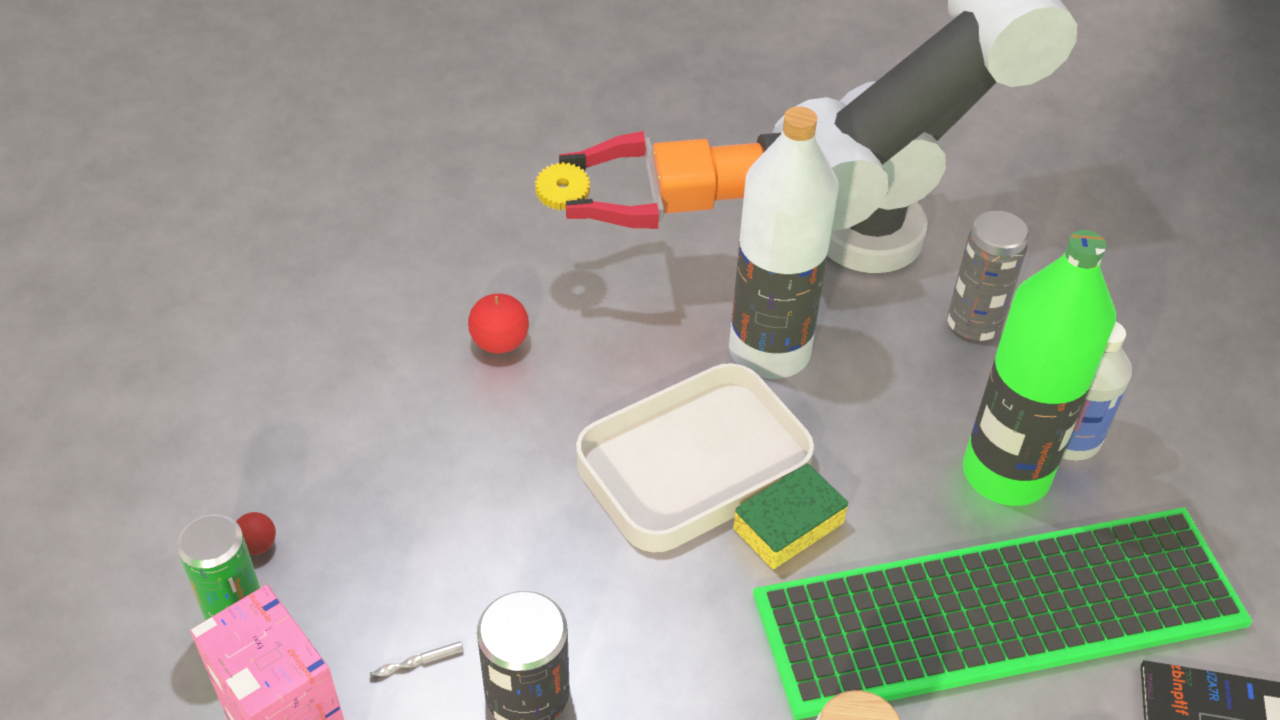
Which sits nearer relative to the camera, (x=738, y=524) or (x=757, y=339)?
(x=738, y=524)

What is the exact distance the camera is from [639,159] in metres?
1.703

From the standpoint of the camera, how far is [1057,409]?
126.1cm

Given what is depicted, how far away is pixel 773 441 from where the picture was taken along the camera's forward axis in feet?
4.636

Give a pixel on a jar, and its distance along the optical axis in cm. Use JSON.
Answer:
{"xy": [988, 275], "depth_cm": 143.6}

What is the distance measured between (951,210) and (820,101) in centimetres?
27.4

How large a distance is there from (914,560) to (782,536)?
0.126 metres

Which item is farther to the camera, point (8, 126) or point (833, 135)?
point (8, 126)

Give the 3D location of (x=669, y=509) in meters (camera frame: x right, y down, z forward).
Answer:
(0.028, 0.144, 1.355)

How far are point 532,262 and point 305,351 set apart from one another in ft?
0.889

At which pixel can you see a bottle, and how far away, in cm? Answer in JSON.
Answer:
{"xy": [783, 251], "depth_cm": 133.5}

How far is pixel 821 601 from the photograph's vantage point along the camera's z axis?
1.273 meters

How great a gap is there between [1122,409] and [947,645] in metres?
0.369

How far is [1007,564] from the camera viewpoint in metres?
1.307

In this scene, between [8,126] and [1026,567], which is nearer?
[1026,567]

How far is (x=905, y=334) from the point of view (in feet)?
4.983

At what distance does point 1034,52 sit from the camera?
1403 millimetres

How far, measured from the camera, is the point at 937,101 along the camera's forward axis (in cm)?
142.1

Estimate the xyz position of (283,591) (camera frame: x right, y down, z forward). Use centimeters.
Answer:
(-32.7, 21.2, 128.9)
